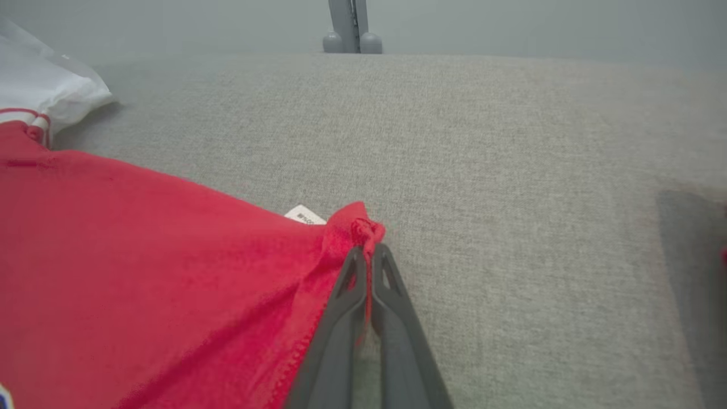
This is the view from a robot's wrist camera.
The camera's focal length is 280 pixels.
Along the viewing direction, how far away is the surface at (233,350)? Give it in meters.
I'd say 0.107 meters.

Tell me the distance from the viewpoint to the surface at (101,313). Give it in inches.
Its depth is about 4.6 inches.

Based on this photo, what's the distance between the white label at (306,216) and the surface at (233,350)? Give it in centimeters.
Roughly 6.7 centimeters.

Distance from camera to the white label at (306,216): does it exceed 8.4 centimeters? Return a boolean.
True

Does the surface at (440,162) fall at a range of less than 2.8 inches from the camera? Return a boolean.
False

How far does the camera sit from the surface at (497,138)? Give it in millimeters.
160 millimeters.

